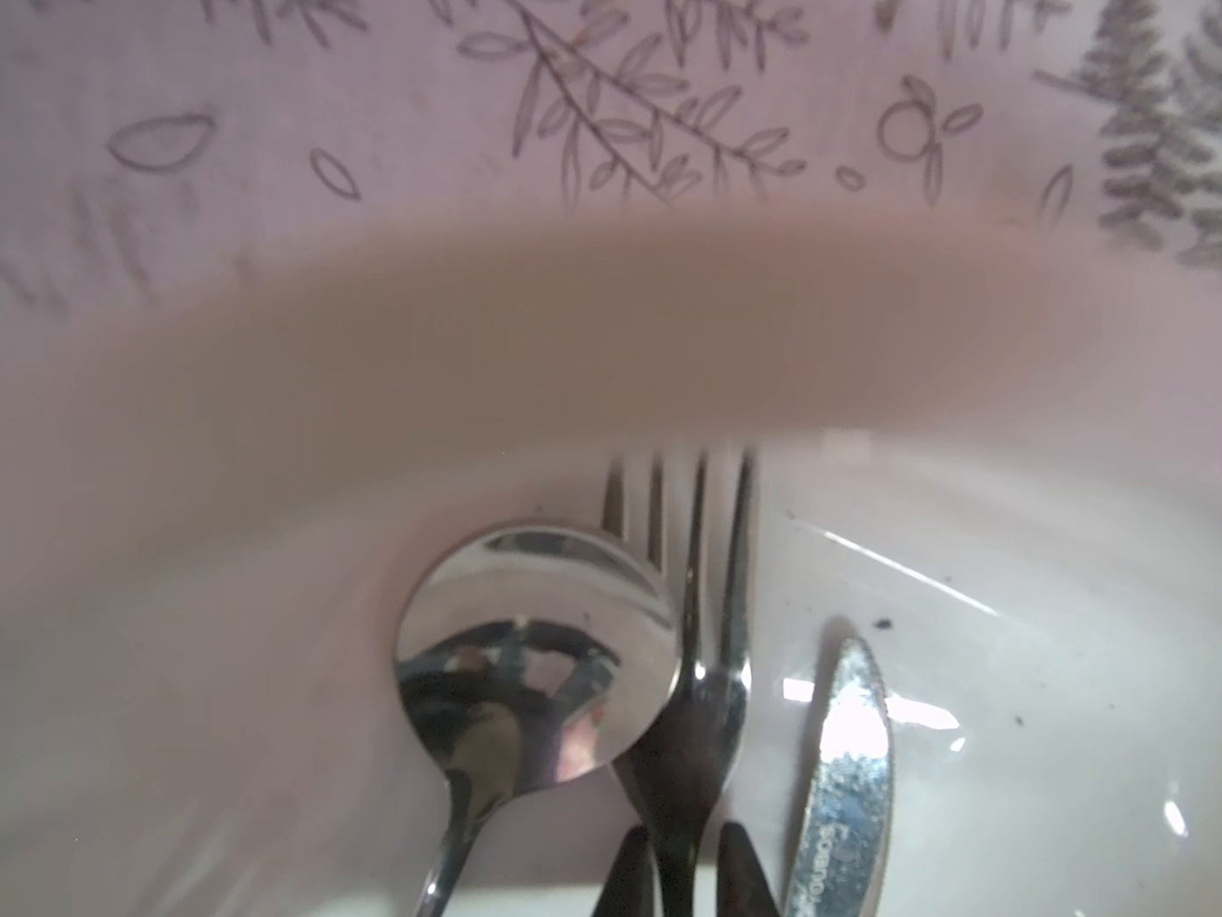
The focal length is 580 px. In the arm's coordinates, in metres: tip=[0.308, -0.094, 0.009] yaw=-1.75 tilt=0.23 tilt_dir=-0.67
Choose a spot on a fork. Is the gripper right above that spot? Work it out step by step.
Fork: pixel (693, 739)
Where the gripper would land: (683, 857)
Gap right in the picture: about 0.001 m
Gap up in the picture: about 0.022 m
Picture right, in the arm's axes = (cos(yaw), sin(yaw)) = (cos(-1.75), sin(-1.75)) = (-0.178, -0.984)
Picture up, in the arm's axes = (-sin(yaw), cos(yaw)) = (0.984, -0.178)
Move = gap right * picture right + gap up * picture up = 0.001 * (-0.178, -0.984) + 0.022 * (0.984, -0.178) = (0.021, -0.005) m
Goal = tip + move = (0.308, -0.094) + (0.021, -0.005) = (0.329, -0.099) m
Length of the move = sqrt(0.021^2 + (-0.005)^2) = 0.022 m
Lined up (within 0.02 m)? 0.022 >= 0.02, so no
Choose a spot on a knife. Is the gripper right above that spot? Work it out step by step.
Knife: pixel (845, 788)
Where the gripper would land: (683, 857)
Gap right in the picture: about 0.027 m
Gap up in the picture: about 0.008 m
Picture right, in the arm's axes = (cos(yaw), sin(yaw)) = (cos(-1.75), sin(-1.75)) = (-0.178, -0.984)
Picture up, in the arm's axes = (-sin(yaw), cos(yaw)) = (0.984, -0.178)
Move = gap right * picture right + gap up * picture up = 0.027 * (-0.178, -0.984) + 0.008 * (0.984, -0.178) = (0.003, -0.028) m
Goal = tip + move = (0.308, -0.094) + (0.003, -0.028) = (0.311, -0.122) m
Length of the move = sqrt(0.003^2 + (-0.028)^2) = 0.028 m
Lined up (within 0.02 m)? 0.028 >= 0.02, so no
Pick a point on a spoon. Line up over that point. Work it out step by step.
Spoon: pixel (536, 662)
Where the gripper would land: (683, 857)
Gap right in the picture: about -0.021 m
Gap up in the picture: about 0.035 m
Picture right, in the arm's axes = (cos(yaw), sin(yaw)) = (cos(-1.75), sin(-1.75)) = (-0.178, -0.984)
Picture up, in the arm's axes = (-sin(yaw), cos(yaw)) = (0.984, -0.178)
Move = gap right * picture right + gap up * picture up = -0.021 * (-0.178, -0.984) + 0.035 * (0.984, -0.178) = (0.038, 0.014) m
Goal = tip + move = (0.308, -0.094) + (0.038, 0.014) = (0.346, -0.080) m
Length of the move = sqrt(0.038^2 + 0.014^2) = 0.040 m
Lined up already (within 0.02 m)? 0.040 >= 0.02, so no
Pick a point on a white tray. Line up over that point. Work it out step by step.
White tray: pixel (1145, 740)
Where the gripper would land: (683, 857)
Gap right in the picture: about 0.081 m
Gap up in the picture: about 0.012 m
Picture right, in the arm's axes = (cos(yaw), sin(yaw)) = (cos(-1.75), sin(-1.75)) = (-0.178, -0.984)
Picture up, in the arm's axes = (-sin(yaw), cos(yaw)) = (0.984, -0.178)
Move = gap right * picture right + gap up * picture up = 0.081 * (-0.178, -0.984) + 0.012 * (0.984, -0.178) = (-0.003, -0.082) m
Goal = tip + move = (0.308, -0.094) + (-0.003, -0.082) = (0.305, -0.176) m
Length of the move = sqrt((-0.003)^2 + (-0.082)^2) = 0.082 m
Lined up already (within 0.02 m)? 0.082 >= 0.02, so no
